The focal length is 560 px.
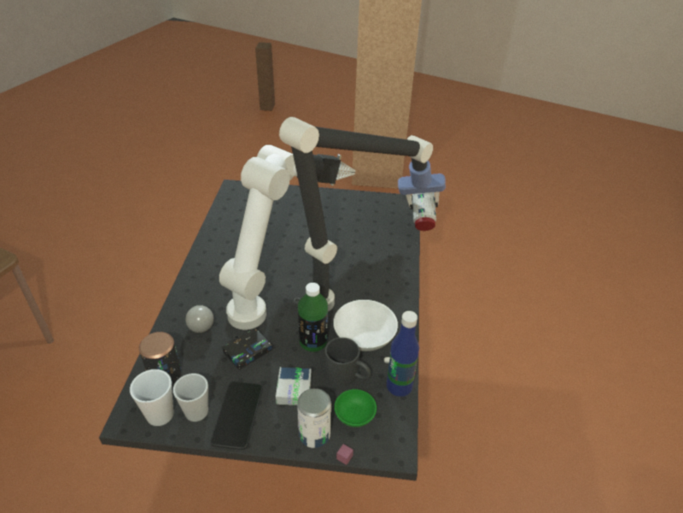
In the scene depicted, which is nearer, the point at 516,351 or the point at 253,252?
the point at 253,252

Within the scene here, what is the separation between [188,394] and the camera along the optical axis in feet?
4.01

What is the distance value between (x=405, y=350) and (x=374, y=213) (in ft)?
2.29

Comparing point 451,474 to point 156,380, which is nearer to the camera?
point 156,380

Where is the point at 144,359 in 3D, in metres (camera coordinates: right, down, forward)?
(-0.424, 0.222, 1.216)

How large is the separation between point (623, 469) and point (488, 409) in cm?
49.5

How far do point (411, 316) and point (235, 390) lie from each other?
1.437ft

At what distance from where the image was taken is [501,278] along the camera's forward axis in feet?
8.99

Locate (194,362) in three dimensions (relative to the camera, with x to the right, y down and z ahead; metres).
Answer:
(-0.347, 0.251, 1.330)

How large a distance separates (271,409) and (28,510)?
1170 mm

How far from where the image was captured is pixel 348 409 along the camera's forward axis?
4.068ft

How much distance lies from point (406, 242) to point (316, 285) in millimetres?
492

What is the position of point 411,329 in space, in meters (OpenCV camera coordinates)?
(0.142, 0.149, 1.148)

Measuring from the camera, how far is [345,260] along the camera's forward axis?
1617mm

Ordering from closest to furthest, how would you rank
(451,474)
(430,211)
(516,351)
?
(430,211), (451,474), (516,351)

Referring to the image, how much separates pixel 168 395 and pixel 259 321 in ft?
1.05

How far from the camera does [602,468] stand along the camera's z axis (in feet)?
6.57

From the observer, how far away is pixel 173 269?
8.964 feet

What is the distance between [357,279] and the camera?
1559 millimetres

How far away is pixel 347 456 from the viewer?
113.4cm

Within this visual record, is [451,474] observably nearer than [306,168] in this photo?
No

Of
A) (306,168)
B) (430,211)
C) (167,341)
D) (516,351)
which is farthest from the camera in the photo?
(516,351)

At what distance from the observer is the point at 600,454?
204.5 centimetres
